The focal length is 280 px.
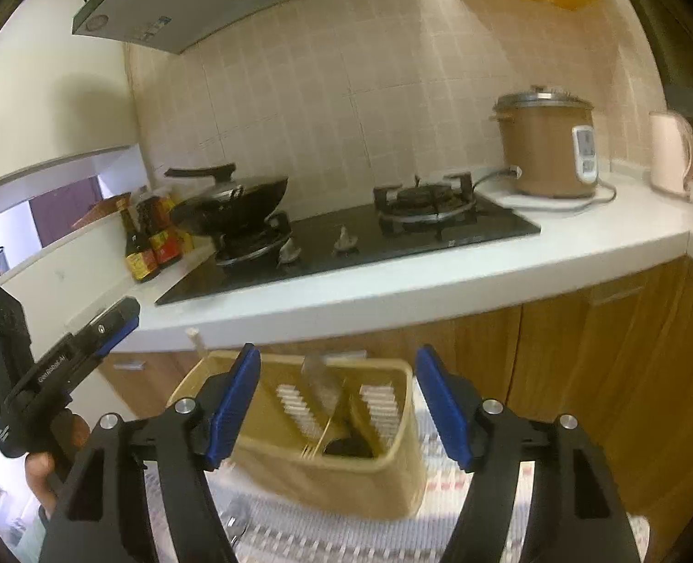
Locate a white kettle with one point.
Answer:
(669, 149)

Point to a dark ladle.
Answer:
(349, 446)

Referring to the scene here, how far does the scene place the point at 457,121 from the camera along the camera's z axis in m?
0.736

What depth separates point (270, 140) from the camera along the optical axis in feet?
2.688

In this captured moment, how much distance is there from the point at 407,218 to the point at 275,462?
19.21 inches

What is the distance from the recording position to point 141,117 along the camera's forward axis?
2.532ft

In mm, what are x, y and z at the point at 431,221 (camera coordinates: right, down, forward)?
(161, -113, 511)

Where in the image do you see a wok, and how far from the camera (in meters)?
(235, 207), 0.530 meters

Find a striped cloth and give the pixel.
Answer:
(295, 537)

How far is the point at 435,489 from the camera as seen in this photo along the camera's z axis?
0.201 metres

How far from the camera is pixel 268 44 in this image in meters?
0.657

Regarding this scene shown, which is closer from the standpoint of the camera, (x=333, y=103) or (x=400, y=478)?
(x=400, y=478)

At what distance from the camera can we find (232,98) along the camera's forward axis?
751mm

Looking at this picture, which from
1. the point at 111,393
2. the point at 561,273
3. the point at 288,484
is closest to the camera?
the point at 288,484

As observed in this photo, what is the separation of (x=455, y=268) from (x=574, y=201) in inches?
16.49

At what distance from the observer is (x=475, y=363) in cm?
39.2

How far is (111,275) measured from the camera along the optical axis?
0.672m

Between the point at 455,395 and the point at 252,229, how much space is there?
63.0cm

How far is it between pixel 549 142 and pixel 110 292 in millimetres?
1238

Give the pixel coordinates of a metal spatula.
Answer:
(319,383)

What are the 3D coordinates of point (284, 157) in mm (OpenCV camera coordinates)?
(-200, -403, 844)

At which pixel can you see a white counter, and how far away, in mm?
(387, 295), 335 mm

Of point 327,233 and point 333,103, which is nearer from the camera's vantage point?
point 327,233
